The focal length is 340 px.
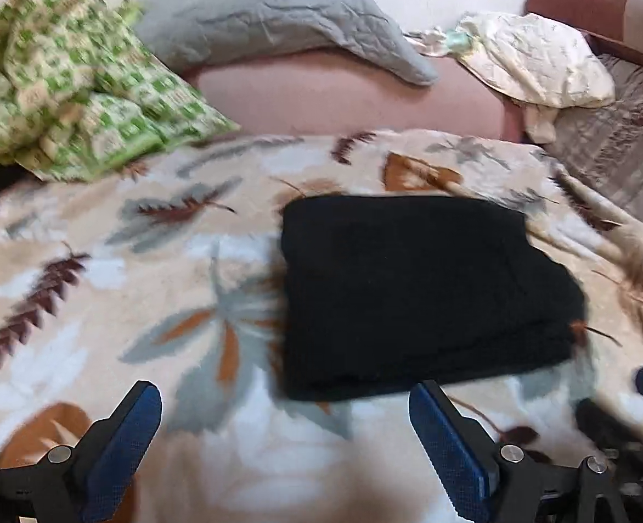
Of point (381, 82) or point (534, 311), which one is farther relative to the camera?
point (381, 82)

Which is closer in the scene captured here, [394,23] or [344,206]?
[344,206]

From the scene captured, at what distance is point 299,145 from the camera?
0.524 metres

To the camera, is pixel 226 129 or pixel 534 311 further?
pixel 226 129

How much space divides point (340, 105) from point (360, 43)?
0.434 ft

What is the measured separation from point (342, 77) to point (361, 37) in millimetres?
93

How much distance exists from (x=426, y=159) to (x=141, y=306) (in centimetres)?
44.8

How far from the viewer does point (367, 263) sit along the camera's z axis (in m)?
0.203

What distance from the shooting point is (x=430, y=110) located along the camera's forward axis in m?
0.613

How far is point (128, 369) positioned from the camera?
0.609ft

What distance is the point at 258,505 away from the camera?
130 mm

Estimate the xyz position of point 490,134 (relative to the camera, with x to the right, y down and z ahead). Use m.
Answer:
(0.373, -0.281, 0.639)

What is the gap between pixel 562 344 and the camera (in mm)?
184

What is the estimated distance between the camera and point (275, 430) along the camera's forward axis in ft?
0.535

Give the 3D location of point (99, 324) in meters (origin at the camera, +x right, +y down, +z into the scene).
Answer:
(-0.168, 0.046, 0.213)

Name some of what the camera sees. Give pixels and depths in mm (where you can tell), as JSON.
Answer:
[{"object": "black pants", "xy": [423, 294], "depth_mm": 187}, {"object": "leaf-patterned blanket", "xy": [61, 332], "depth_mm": 203}, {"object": "grey pillow", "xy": [280, 24], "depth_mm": 493}, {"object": "green checked cloth", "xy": [61, 85], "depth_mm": 359}, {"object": "cream cloth", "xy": [538, 57]}]

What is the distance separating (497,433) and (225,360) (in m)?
0.174

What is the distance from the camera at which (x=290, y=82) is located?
58.4cm
